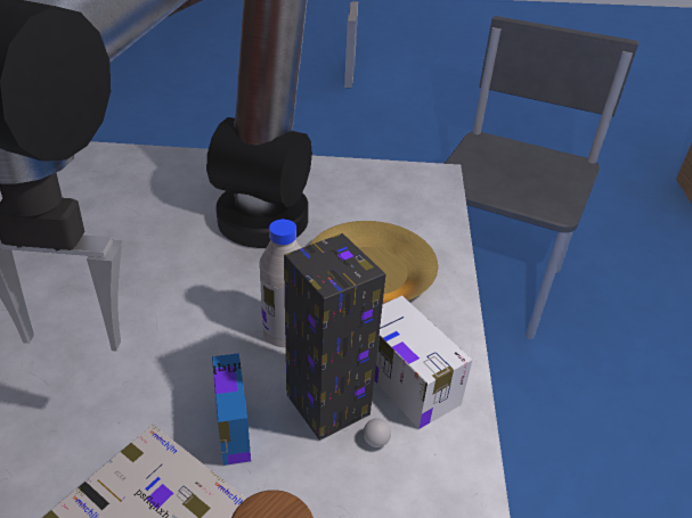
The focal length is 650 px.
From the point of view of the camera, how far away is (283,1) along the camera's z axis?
0.80 meters

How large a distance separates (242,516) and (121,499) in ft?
0.52

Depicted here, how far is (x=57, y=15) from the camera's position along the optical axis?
1.380ft

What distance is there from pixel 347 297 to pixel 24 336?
320mm

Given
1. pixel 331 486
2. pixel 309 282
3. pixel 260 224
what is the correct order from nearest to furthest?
1. pixel 309 282
2. pixel 331 486
3. pixel 260 224

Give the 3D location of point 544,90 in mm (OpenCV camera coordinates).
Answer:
(618, -527, 2060)

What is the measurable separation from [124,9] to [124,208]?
0.54 m

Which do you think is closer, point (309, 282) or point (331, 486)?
point (309, 282)

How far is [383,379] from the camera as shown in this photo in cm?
74.0

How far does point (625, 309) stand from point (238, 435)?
1946 mm

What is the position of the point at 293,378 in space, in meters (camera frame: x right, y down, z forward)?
(-0.057, 0.130, 0.698)

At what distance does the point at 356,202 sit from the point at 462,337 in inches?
12.60

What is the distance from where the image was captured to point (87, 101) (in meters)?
0.47

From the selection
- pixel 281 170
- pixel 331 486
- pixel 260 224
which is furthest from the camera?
pixel 260 224

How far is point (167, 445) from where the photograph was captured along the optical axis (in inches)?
24.29

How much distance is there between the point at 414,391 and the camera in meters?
0.69

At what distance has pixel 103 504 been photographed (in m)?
0.57

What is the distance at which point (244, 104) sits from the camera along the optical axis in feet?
2.82

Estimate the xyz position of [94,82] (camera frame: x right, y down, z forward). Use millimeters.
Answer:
(-188, -132, 471)

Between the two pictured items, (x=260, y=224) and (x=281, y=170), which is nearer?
(x=281, y=170)

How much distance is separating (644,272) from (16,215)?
234.4cm

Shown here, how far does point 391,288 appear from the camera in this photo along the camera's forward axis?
0.88 meters
